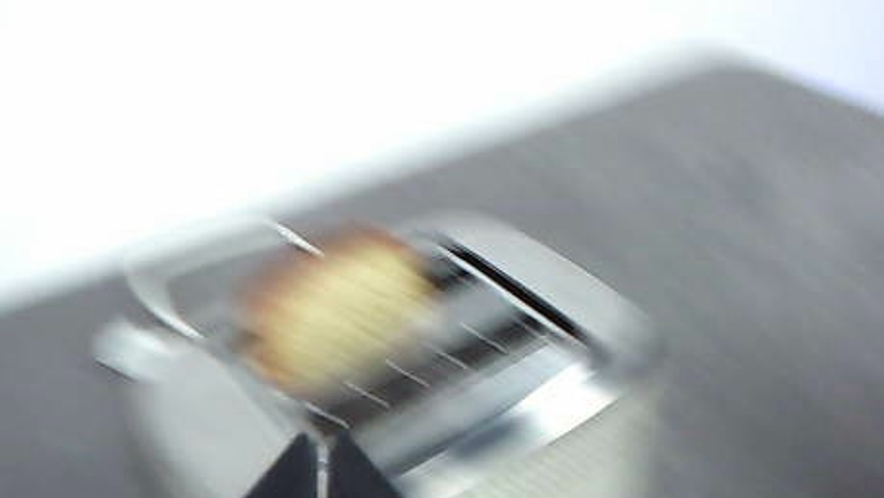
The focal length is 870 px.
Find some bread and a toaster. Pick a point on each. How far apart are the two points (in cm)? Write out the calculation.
Bread: at (329, 313), depth ≈ 44.1 cm
Toaster: at (512, 419), depth ≈ 39.6 cm
Gap in the image plane ≈ 9.4 cm
Depth gap = 44.1 − 39.6 = 4.5 cm
Total distance = √(gap in the image plane² + depth gap²) = √(9.4² + 4.5²) = 10.4 cm
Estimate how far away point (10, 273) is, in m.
0.79
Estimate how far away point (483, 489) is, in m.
0.39
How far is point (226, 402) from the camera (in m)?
0.41
